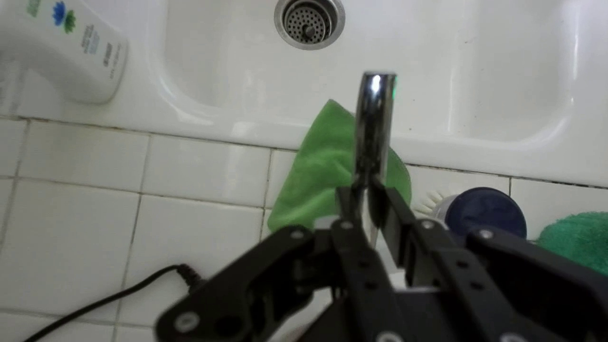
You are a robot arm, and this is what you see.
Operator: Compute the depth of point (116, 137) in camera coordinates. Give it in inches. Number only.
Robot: 12.5
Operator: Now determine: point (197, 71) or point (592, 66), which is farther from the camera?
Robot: point (197, 71)
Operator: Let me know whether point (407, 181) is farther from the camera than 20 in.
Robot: nope
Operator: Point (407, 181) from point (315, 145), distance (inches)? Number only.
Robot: 3.5
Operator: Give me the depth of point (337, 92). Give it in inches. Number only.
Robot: 21.1
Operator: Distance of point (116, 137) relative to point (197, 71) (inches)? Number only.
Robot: 7.0
